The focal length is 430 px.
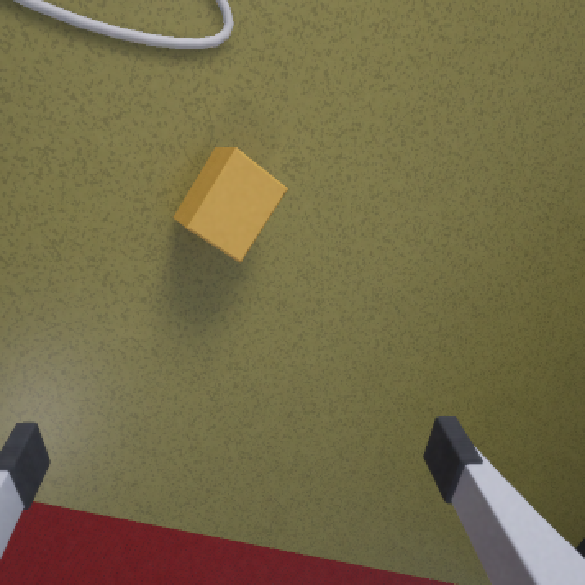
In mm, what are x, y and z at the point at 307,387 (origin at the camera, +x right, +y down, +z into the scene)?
(12, 90, 405)

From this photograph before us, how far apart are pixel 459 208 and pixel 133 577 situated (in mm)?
1571

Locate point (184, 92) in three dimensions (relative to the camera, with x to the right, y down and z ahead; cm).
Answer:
(-7.3, -12.9, 28.9)

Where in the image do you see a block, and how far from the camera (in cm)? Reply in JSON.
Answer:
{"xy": [230, 202], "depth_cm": 27.1}

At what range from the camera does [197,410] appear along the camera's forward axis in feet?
1.190

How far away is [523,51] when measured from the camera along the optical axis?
392 millimetres

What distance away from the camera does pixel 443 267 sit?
16.86 inches

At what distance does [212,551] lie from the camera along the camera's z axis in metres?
1.461

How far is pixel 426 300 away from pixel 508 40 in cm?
21.3

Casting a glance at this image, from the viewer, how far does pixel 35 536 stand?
1.154 m

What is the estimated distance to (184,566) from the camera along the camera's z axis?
1.429 metres

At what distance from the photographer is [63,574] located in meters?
1.232

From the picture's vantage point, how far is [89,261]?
29.1 centimetres
